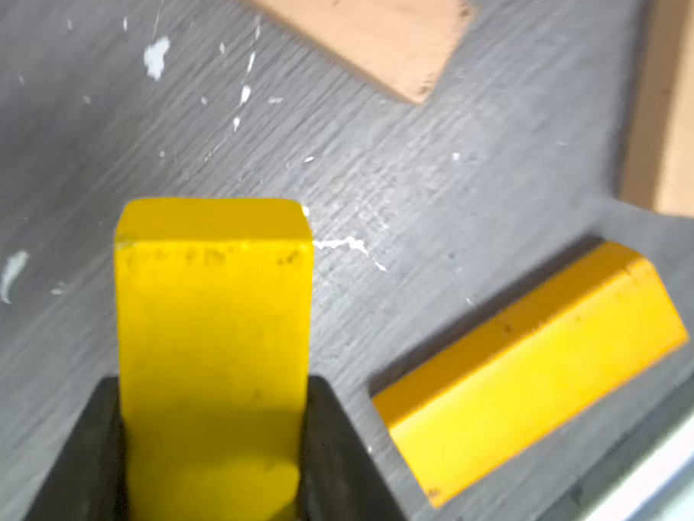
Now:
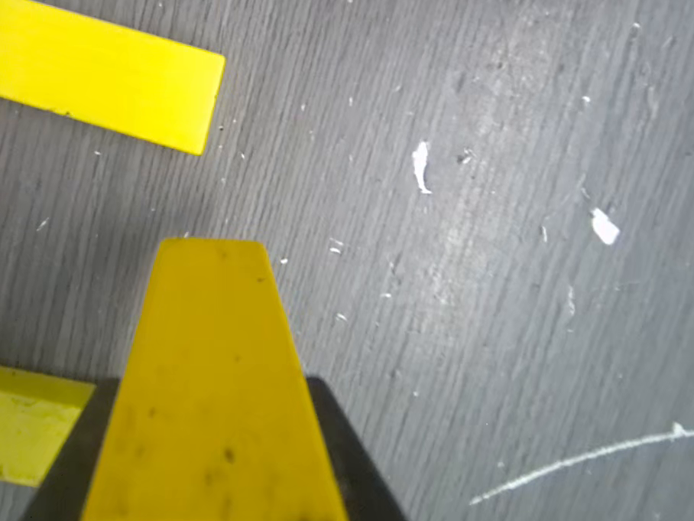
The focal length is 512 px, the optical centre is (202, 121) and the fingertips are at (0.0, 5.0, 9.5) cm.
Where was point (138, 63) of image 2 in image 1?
out of view
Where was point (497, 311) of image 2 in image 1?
[18, 443]
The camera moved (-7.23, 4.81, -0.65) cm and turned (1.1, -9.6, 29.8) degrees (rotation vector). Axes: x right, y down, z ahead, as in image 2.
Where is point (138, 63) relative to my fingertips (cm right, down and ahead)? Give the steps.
In image 1: out of view, so can't triangulate
Depth by eye ≈ 15.2 cm
Right of the camera = (x − centre x) × depth ÷ focal length = (138 − 202) × 15.2 ÷ 512 = -1.9 cm
Down from the camera = (y − centre y) × depth ÷ focal length = (63 − 121) × 15.2 ÷ 512 = -1.7 cm
From the fingertips = (right, down, depth) − fingertips = (-1.9, -1.7, 15.2) − (0.0, 5.0, 9.5) = (-1.9, -6.7, 5.7) cm
Between the fingers? no
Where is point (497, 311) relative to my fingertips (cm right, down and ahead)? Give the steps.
In image 1: (18, 443)
Lens distortion: small
Without the rotation = (18, 443) rotated by (-1.1, 9.6, -29.8) degrees = (287, 478)
Shift in x = 287 − 497 = -210 px
Pixels from centre = 287 − 202 = 85 px
Depth = (focal length × move right − pixels from centre × move ahead) ÷ shift = (512 × (-7.23) − 85 × (-0.65)) ÷ (-210) = (-3701.76 − (-55.25)) ÷ (-210) = -3646.51 ÷ (-210) = 17.4 cm
Right of the camera ≈ 10.1 cm
Down from the camera ≈ 6.0 cm
From the fingertips = (right, down, depth) − fingertips = (10.1, 6.0, 17.4) − (0.0, 5.0, 9.5) = (10.1, 1.0, 7.9) cm
Between the fingers? no
